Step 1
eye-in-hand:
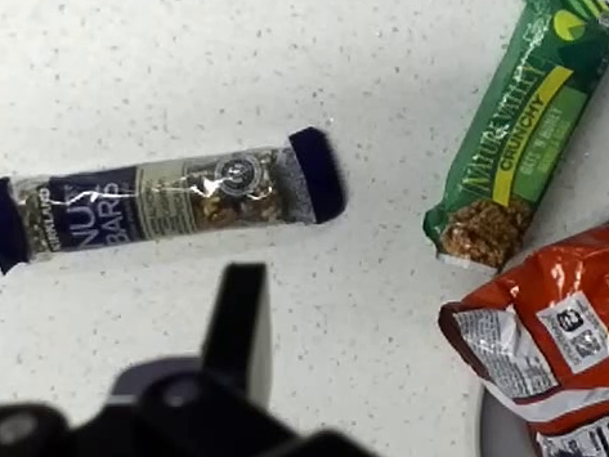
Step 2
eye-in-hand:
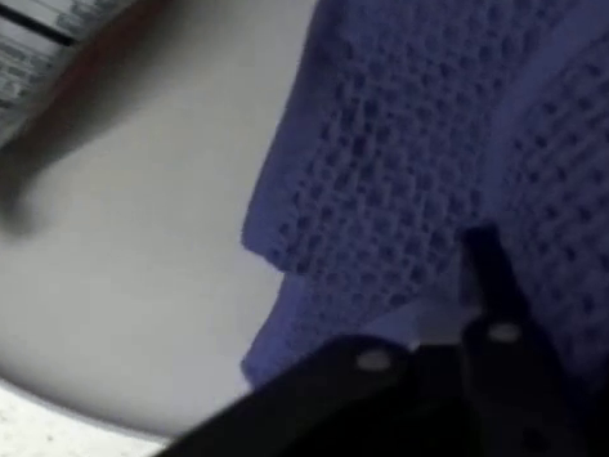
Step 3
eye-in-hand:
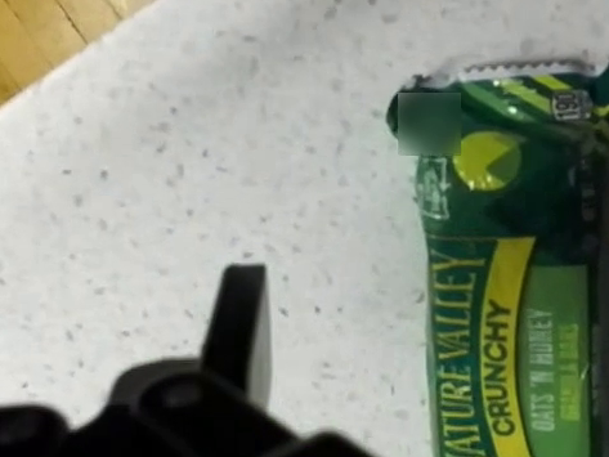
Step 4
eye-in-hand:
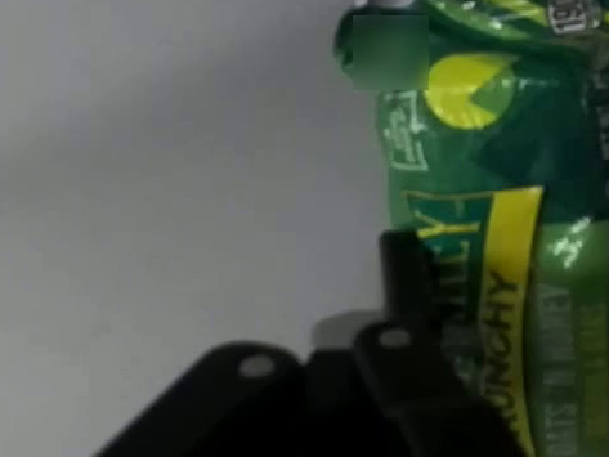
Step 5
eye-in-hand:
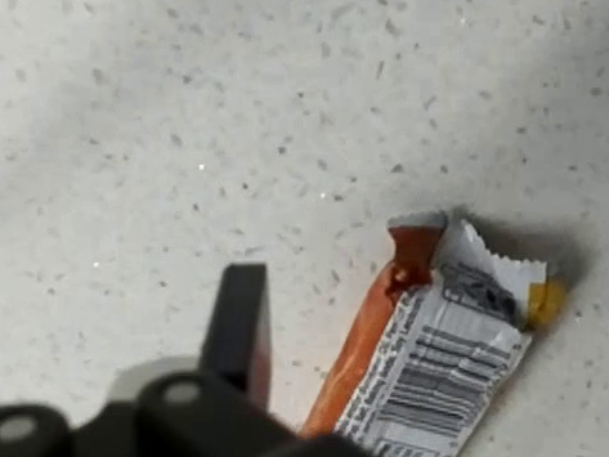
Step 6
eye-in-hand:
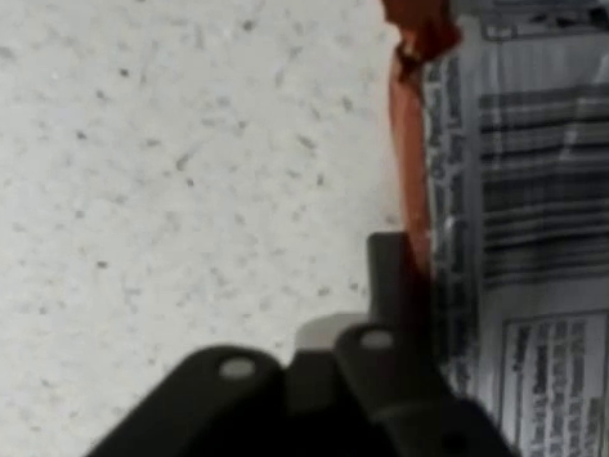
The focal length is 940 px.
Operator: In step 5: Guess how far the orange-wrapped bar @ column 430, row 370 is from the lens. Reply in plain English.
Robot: Depth: 0.250 m.
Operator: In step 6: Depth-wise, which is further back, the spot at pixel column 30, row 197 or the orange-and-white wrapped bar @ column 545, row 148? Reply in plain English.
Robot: The spot at pixel column 30, row 197, it's more distant.
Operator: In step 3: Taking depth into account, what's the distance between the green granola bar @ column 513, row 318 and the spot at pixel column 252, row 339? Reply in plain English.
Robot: roughly 0.092 m
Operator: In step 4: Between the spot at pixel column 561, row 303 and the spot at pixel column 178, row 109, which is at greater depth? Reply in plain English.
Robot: The spot at pixel column 178, row 109 is further away.
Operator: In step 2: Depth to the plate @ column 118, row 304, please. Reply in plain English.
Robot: It's about 0.285 m away.
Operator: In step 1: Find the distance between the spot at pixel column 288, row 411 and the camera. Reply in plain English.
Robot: Looks like 0.478 m.
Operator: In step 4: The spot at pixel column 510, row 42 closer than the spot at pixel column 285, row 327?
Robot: yep
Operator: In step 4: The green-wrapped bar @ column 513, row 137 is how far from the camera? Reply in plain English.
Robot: I'd estimate 0.151 m.
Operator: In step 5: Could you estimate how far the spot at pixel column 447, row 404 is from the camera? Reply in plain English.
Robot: Somewhere near 0.256 m.
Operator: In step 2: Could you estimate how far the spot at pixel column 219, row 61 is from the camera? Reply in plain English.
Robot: Around 0.248 m.
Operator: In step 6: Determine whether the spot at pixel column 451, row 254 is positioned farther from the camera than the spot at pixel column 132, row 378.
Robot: nope
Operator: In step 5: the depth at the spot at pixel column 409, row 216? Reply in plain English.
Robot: I'd say 0.239 m.
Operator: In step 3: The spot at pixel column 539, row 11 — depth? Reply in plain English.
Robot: Roughly 0.207 m from the viewpoint.
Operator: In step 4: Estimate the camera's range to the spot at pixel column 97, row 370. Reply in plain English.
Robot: 0.234 m or so.
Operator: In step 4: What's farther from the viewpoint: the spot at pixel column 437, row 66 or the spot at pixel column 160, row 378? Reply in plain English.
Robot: Looks like the spot at pixel column 160, row 378.
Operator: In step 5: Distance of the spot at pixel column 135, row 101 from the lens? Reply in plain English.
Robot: The depth is 0.234 m.
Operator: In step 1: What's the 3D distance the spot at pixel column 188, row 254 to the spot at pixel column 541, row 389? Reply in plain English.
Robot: approx 0.173 m
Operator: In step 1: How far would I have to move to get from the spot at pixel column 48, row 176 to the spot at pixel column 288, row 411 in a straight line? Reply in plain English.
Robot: About 0.164 m, straight-line.
